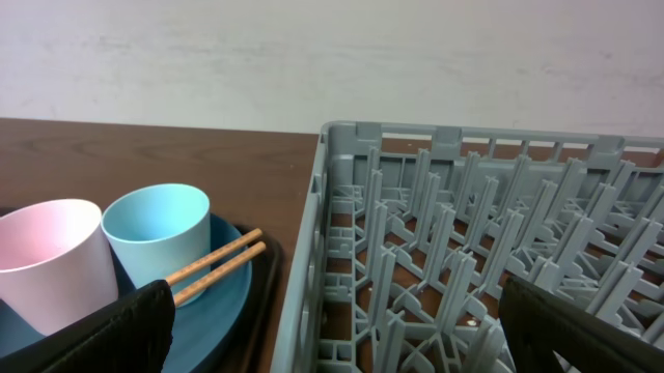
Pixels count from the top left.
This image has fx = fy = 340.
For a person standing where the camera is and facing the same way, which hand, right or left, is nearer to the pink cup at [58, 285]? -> left
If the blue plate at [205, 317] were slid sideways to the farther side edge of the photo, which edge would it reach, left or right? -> right
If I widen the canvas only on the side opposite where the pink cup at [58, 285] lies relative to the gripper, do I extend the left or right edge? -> right
